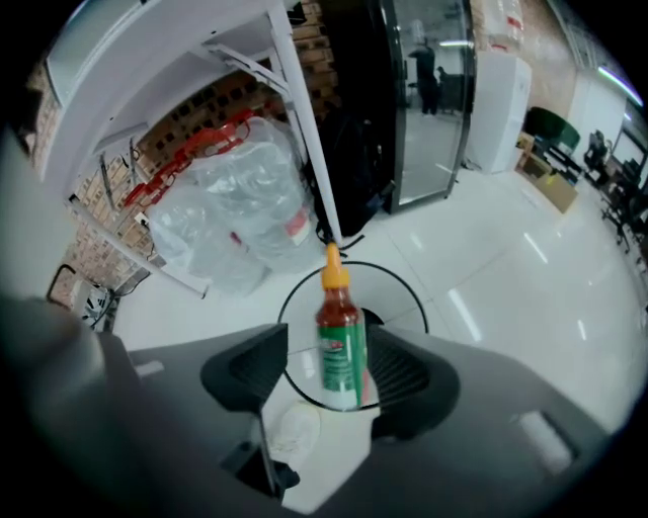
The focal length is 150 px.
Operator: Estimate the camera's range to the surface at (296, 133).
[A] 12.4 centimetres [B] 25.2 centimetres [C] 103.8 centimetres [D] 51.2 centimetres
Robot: [D] 51.2 centimetres
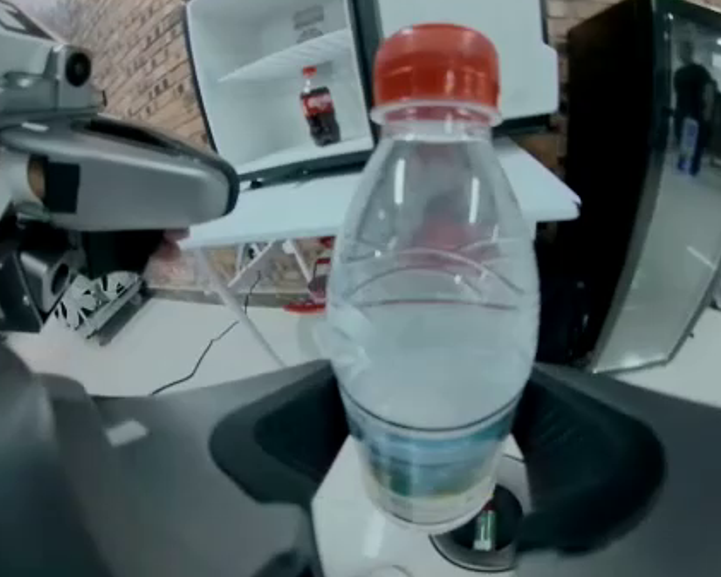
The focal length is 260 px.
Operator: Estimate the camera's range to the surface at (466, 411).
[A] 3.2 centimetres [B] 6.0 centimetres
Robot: [B] 6.0 centimetres
